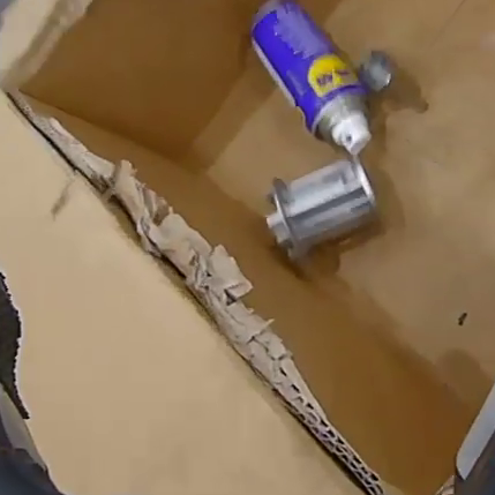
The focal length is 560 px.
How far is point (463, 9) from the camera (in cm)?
35.8
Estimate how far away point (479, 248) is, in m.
0.318
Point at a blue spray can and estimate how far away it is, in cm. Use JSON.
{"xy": [319, 82], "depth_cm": 34.1}
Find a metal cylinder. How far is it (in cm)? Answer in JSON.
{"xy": [314, 209], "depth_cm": 34.3}
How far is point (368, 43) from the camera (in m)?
0.386
